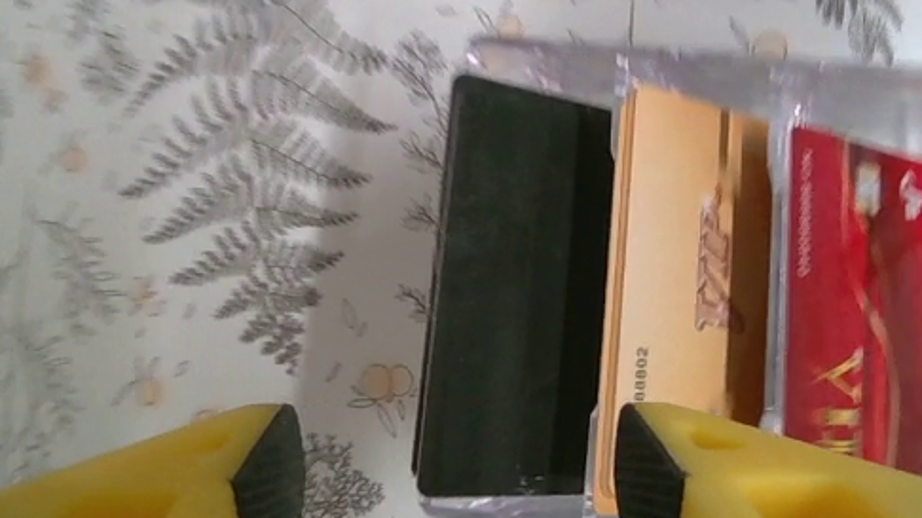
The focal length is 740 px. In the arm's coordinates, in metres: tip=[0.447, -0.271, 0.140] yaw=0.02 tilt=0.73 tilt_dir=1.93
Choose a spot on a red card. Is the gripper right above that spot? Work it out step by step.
Red card: pixel (856, 281)
Going straight down, the gripper lands at: (549, 398)
Error right in the image: about 0.066 m
Error up in the image: about 0.024 m
Image right, in the arm's axes = (cos(yaw), sin(yaw)) = (cos(0.02), sin(0.02)) = (1.000, 0.020)
Image up, in the arm's axes = (-sin(yaw), cos(yaw)) = (-0.020, 1.000)
Move = error right * image right + error up * image up = 0.066 * (1.000, 0.020) + 0.024 * (-0.020, 1.000) = (0.066, 0.025) m
Goal = tip + move = (0.447, -0.271) + (0.066, 0.025) = (0.513, -0.246) m
Length of the move = sqrt(0.066^2 + 0.025^2) = 0.071 m
Lined up (within 0.02 m)? 0.071 >= 0.02, so no
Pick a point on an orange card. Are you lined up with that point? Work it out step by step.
Orange card: pixel (685, 262)
Going straight down, the gripper lands at: (549, 398)
Error right in the image: about 0.030 m
Error up in the image: about 0.027 m
Image right, in the arm's axes = (cos(yaw), sin(yaw)) = (cos(0.02), sin(0.02)) = (1.000, 0.020)
Image up, in the arm's axes = (-sin(yaw), cos(yaw)) = (-0.020, 1.000)
Move = error right * image right + error up * image up = 0.030 * (1.000, 0.020) + 0.027 * (-0.020, 1.000) = (0.029, 0.028) m
Goal = tip + move = (0.447, -0.271) + (0.029, 0.028) = (0.476, -0.243) m
Length of the move = sqrt(0.029^2 + 0.028^2) = 0.040 m
Lined up (within 0.02 m)? 0.040 >= 0.02, so no
